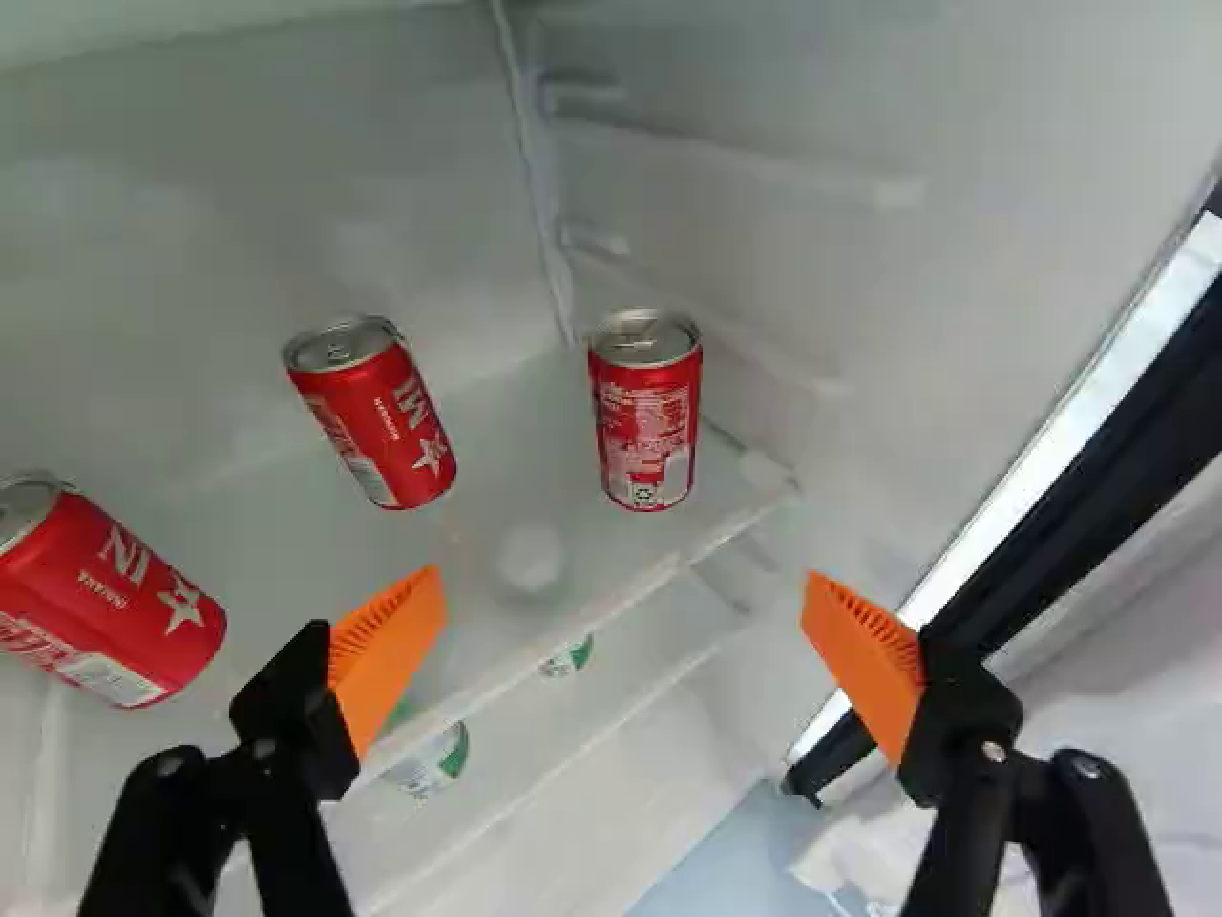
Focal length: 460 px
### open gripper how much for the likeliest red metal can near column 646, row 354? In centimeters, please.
5.2 centimeters

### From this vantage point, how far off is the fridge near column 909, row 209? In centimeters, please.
16.7 centimeters

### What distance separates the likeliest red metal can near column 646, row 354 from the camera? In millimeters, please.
209 millimeters

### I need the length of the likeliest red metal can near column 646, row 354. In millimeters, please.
110 millimeters

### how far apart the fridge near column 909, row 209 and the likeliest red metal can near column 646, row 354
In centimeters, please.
11.4 centimeters

